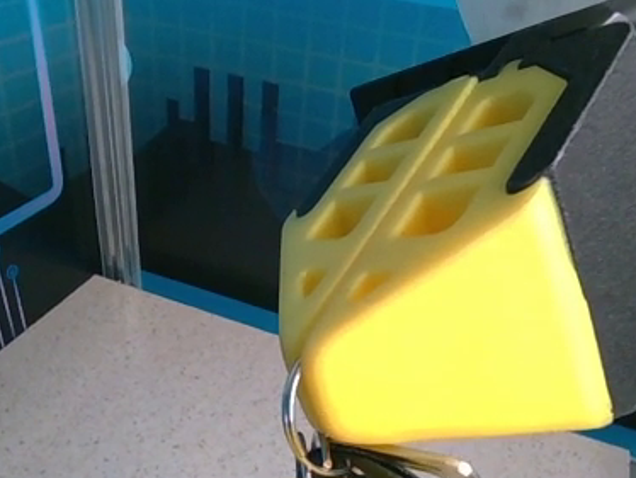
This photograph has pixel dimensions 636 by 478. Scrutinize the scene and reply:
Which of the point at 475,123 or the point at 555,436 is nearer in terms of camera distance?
the point at 475,123

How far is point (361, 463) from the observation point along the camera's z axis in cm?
9.1

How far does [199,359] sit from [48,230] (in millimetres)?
240

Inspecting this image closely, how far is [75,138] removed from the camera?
2.605ft

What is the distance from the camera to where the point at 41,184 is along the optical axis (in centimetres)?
75.8

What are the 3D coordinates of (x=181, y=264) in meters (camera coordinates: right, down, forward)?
(-0.189, 0.036, 0.909)

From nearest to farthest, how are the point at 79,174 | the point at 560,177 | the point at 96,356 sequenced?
1. the point at 560,177
2. the point at 96,356
3. the point at 79,174

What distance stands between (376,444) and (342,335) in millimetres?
17

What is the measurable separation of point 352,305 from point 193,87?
72.0cm

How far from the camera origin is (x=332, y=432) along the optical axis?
0.281ft

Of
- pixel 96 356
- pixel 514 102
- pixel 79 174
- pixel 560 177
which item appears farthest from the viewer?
pixel 79 174

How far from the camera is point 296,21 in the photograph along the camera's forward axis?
0.68m

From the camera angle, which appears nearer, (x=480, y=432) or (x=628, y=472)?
(x=480, y=432)

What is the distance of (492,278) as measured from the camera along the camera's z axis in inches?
3.20

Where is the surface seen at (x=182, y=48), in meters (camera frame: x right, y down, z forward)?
(-0.151, -0.211, 0.746)

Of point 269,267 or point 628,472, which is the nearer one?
point 628,472

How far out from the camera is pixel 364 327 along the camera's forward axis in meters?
0.08

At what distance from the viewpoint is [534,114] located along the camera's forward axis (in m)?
0.10

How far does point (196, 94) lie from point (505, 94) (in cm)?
70.0

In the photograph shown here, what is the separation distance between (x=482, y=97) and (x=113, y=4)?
2.353 feet

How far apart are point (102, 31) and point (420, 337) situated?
0.76m

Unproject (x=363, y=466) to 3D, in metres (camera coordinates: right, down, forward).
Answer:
(0.006, 0.032, 0.091)

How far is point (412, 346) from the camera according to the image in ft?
0.27
